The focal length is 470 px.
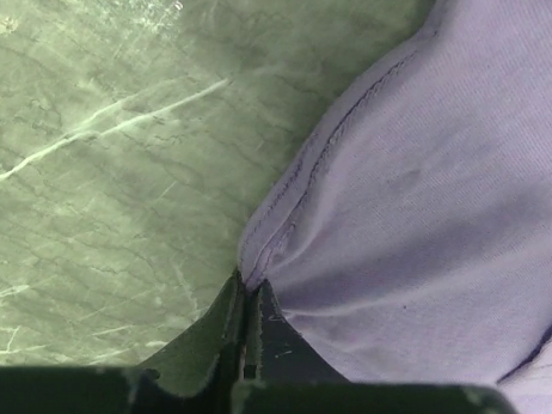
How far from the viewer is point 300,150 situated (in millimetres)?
120

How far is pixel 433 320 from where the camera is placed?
0.502ft

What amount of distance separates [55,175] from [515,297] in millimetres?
142

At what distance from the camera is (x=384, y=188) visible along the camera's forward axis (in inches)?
4.92

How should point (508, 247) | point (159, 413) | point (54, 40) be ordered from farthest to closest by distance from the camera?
1. point (508, 247)
2. point (54, 40)
3. point (159, 413)

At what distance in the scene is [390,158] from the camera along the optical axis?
11.9 centimetres

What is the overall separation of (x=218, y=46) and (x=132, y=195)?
1.92 inches

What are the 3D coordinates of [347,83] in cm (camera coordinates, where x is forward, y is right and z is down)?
(11.0, 1.6, -2.8)

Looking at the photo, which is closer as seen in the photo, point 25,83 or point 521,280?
point 25,83

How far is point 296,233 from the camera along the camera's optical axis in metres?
0.131

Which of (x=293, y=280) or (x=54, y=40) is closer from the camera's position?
(x=54, y=40)

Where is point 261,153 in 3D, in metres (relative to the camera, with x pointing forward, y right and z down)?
(0.121, -0.004, -0.014)

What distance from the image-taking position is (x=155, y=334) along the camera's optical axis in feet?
0.543

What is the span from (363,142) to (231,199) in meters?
0.039

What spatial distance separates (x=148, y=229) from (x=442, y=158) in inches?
3.29

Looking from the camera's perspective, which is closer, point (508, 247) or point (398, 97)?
point (398, 97)

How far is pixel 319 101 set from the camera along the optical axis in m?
0.113

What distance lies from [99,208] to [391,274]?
87mm

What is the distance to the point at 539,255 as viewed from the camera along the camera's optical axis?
136 millimetres

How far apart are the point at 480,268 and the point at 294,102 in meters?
0.076

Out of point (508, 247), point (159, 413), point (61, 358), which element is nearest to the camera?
point (159, 413)

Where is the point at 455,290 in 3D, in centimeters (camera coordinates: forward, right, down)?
(14.4, 5.6, 2.6)

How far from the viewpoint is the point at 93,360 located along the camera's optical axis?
176 mm
